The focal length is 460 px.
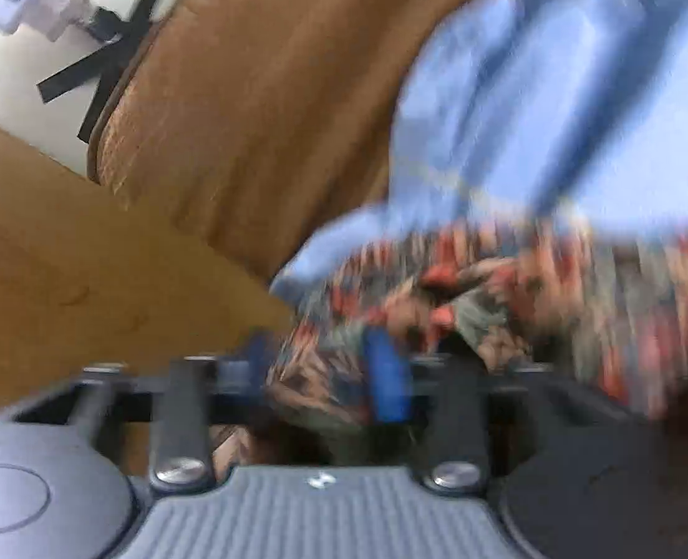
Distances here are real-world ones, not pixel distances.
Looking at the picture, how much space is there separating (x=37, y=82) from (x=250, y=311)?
26.8 cm

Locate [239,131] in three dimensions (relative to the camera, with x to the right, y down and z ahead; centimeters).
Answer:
(-7.8, -11.0, 32.9)

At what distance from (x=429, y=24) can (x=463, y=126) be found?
0.13 m

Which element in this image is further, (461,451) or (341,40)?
(341,40)

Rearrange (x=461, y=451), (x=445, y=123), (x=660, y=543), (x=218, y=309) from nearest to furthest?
(x=660, y=543)
(x=461, y=451)
(x=445, y=123)
(x=218, y=309)

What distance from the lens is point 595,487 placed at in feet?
0.18

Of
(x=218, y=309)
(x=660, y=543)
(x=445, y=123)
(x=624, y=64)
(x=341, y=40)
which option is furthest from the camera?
(x=218, y=309)

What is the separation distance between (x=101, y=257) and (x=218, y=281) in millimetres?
104

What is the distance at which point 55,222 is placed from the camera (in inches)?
13.20

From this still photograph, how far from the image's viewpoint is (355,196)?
0.36 meters

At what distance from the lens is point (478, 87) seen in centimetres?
24.6

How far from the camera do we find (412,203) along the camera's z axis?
0.28 meters

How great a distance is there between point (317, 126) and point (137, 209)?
0.516 ft

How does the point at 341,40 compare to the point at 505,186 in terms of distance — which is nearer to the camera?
the point at 505,186

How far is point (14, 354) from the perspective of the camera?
379 mm

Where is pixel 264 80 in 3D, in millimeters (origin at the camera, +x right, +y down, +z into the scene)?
(-58, -145, 316)

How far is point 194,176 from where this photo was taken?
1.109 feet

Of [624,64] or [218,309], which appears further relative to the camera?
[218,309]

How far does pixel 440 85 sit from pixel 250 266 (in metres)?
0.21

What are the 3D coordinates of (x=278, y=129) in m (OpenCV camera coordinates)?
(-0.049, -0.111, 0.333)

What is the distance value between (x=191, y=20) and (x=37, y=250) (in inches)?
9.25

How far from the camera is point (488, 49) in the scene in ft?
0.81

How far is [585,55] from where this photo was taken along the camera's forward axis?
0.17 metres
